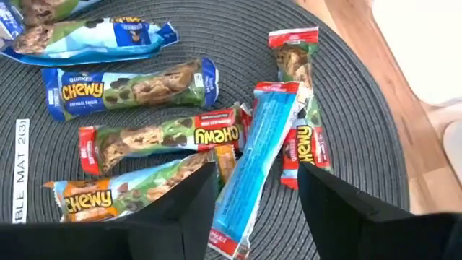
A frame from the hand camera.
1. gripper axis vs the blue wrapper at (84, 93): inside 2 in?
no
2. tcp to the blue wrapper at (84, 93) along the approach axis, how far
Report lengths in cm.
8.5 cm from the fingertips.
